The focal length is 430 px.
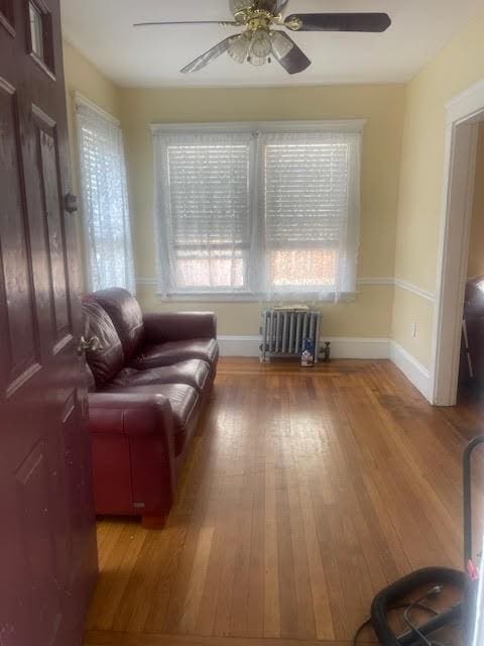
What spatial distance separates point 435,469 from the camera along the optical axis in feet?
8.33

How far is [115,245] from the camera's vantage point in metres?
3.90

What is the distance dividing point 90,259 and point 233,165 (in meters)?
1.81

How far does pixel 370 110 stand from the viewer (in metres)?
4.23

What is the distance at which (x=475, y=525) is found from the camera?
2.02 metres

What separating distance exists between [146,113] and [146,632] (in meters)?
4.27

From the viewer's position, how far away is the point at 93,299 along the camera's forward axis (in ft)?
9.96

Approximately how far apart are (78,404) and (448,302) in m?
2.84

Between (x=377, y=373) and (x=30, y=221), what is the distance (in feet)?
12.2

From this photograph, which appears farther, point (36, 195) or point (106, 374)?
point (106, 374)

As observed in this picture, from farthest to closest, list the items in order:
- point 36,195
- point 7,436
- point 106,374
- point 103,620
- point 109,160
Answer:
point 109,160, point 106,374, point 103,620, point 36,195, point 7,436

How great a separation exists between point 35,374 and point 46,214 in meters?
0.45

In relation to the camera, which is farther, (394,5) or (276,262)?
(276,262)

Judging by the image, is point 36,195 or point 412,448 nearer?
point 36,195

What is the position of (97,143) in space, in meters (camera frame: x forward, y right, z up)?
(3.58, -1.20, 1.48)

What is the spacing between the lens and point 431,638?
4.92 ft

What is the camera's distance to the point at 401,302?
4.32m

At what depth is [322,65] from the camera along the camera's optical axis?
369cm

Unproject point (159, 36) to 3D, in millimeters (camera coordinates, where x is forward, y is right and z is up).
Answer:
(3115, -592, 2059)

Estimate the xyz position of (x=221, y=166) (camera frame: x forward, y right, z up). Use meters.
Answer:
(4.33, -0.21, 1.57)

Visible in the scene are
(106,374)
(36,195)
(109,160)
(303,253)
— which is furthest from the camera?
(303,253)

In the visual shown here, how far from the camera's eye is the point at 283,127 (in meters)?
4.23

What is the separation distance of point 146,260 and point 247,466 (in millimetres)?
2764
